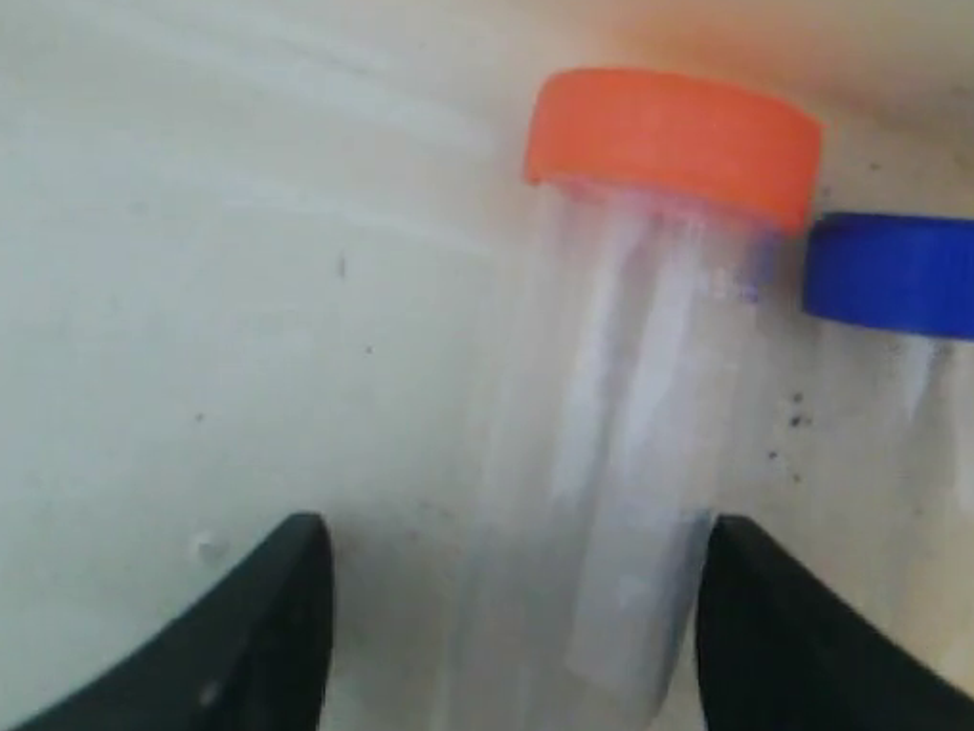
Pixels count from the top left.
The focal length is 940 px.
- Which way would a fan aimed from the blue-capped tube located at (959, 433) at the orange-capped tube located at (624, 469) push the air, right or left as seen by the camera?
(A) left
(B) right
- (A) left
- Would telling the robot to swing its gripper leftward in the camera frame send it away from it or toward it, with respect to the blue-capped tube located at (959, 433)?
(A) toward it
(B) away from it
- (B) away from it
